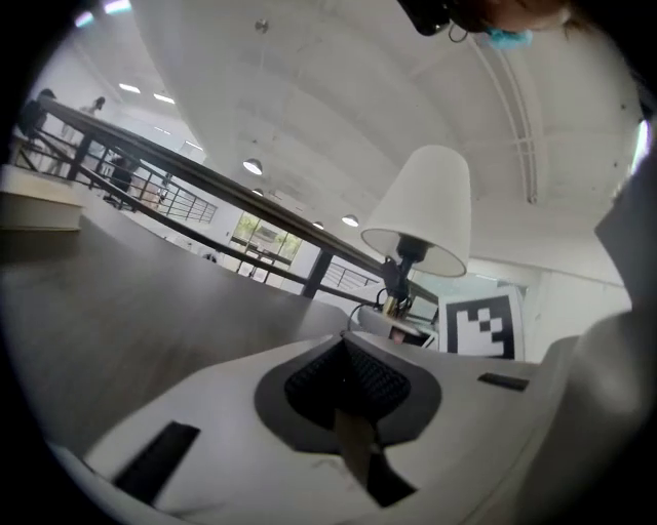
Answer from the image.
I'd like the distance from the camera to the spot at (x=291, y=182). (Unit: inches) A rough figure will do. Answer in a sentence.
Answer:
In this image, the depth of the spot at (x=291, y=182) is roughly 206 in.
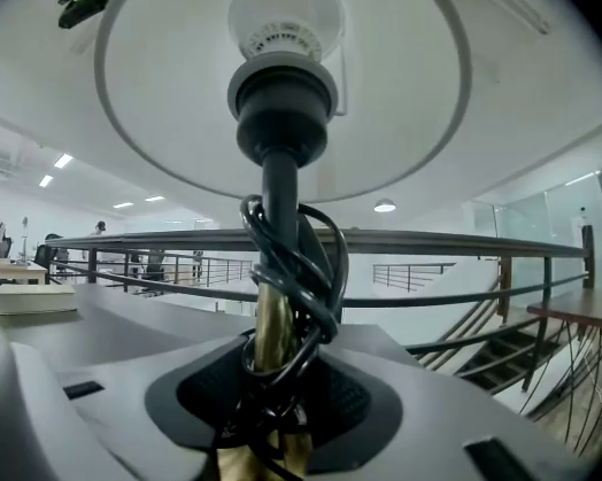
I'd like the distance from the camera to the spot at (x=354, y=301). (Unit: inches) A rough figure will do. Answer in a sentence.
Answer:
In this image, the depth of the spot at (x=354, y=301) is roughly 21 in.
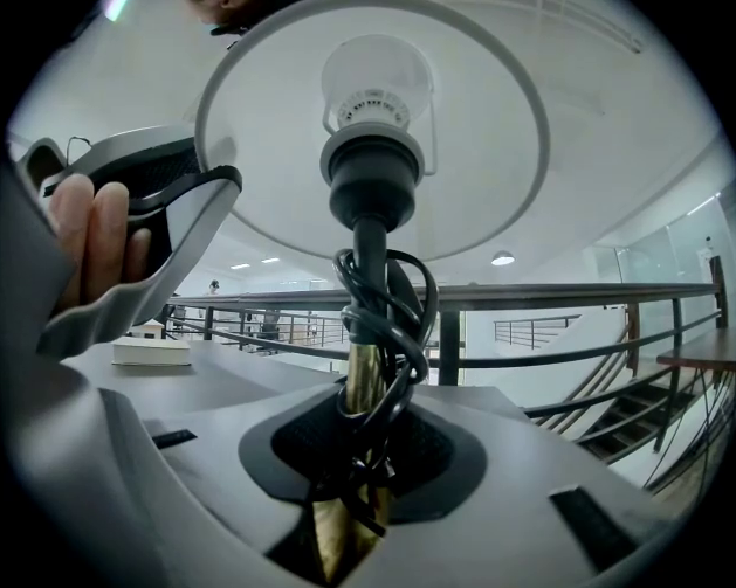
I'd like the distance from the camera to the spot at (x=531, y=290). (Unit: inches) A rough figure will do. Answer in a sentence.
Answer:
In this image, the depth of the spot at (x=531, y=290) is roughly 16 in.
